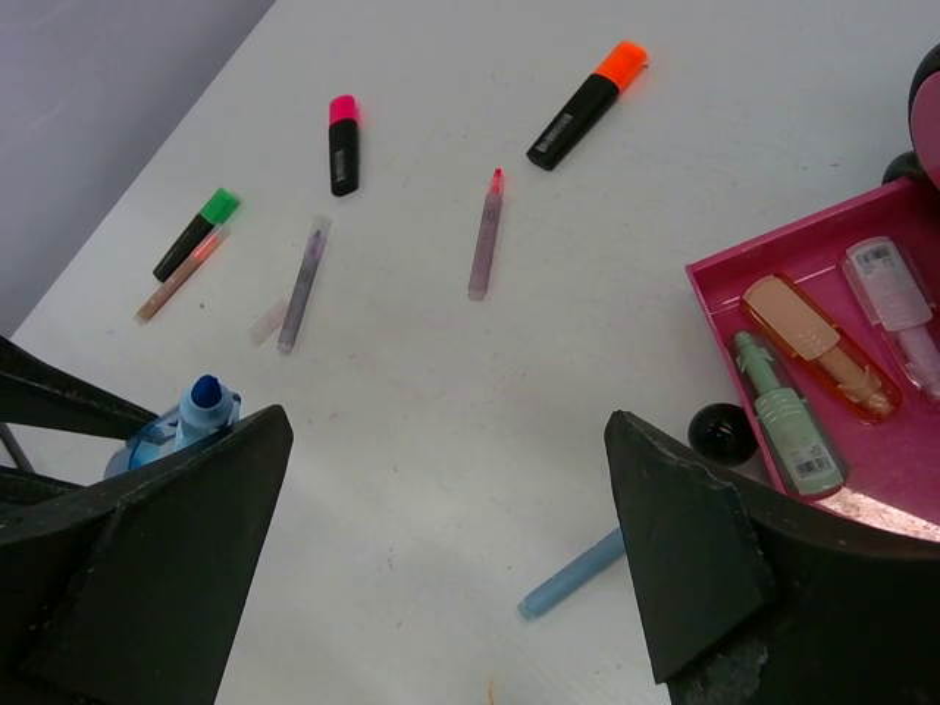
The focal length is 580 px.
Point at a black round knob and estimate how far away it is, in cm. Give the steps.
Pixel: (720, 429)
Endpoints: (706, 407), (735, 464)
Size in pixels = √((735 - 706)² + (464 - 407)²) = 64 px
Physical size ≈ 2.8 cm
Depth = focal length × physical size / size in pixels = 580 × 2.8 / 64 = 25.4 cm
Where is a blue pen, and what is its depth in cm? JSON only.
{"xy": [608, 550], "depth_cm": 28.8}
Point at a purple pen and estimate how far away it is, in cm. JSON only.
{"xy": [494, 197], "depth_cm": 41.0}
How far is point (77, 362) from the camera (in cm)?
55.7
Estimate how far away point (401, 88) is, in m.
0.513
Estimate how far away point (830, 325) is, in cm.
26.9
